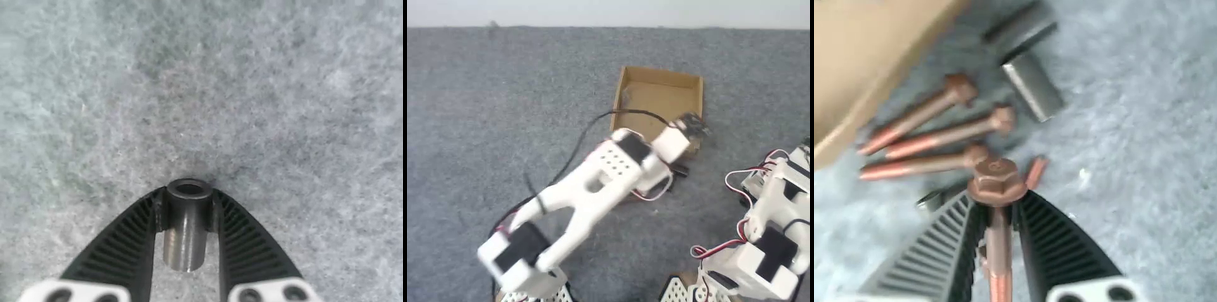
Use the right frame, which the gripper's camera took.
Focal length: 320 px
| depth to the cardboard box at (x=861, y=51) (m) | 0.160 |
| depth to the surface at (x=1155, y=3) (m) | 0.150 |
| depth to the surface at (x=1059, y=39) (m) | 0.158 |
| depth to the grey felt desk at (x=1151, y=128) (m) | 0.169 |
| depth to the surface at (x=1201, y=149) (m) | 0.172 |
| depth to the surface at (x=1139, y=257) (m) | 0.192 |
